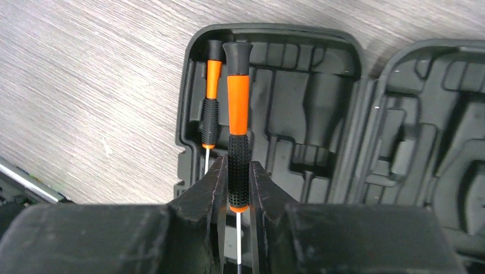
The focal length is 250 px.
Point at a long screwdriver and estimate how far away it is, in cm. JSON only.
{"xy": [236, 48], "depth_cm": 12.7}
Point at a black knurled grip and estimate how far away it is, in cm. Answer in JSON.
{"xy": [239, 151], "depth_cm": 13.8}
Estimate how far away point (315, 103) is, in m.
0.207
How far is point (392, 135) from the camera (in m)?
0.195
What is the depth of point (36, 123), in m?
0.306
